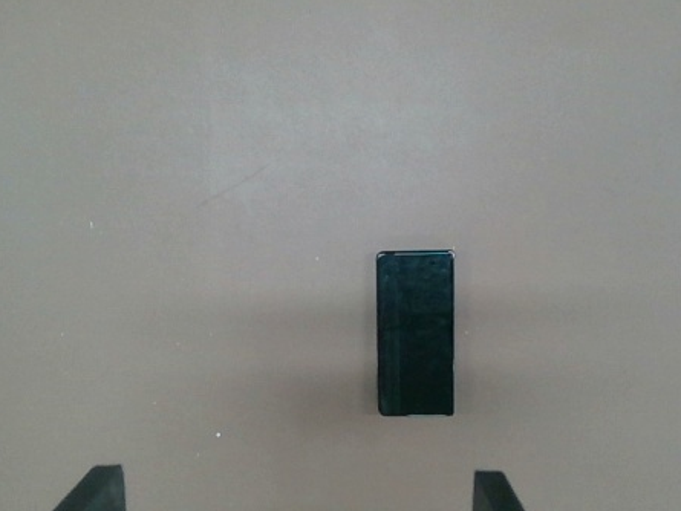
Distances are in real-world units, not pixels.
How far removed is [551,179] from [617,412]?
0.760 feet

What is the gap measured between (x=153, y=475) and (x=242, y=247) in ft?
0.799

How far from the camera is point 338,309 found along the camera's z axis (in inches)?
22.04

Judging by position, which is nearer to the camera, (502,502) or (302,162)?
(502,502)

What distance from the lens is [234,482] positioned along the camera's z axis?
1.890 feet

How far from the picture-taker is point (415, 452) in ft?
1.867

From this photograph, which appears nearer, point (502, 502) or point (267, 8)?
point (502, 502)

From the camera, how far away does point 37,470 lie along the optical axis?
58.0 cm

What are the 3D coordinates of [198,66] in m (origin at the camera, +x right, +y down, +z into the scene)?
(-0.130, -0.172, 0.544)

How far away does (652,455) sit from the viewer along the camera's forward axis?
1.842 feet

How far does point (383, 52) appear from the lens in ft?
1.766

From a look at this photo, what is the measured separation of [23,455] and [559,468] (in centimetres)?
52.6

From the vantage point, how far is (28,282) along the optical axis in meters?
0.564

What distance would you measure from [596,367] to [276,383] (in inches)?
12.01

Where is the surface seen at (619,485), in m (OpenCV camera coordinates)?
(0.271, 0.224, 0.565)

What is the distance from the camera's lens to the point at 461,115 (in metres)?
0.541

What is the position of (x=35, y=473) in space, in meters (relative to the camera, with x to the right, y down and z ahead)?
(-0.303, 0.217, 0.581)

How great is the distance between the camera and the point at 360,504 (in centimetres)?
57.5

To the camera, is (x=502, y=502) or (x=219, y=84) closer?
(x=502, y=502)

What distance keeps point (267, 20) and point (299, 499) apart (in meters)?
0.455

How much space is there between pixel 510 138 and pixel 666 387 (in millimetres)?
281
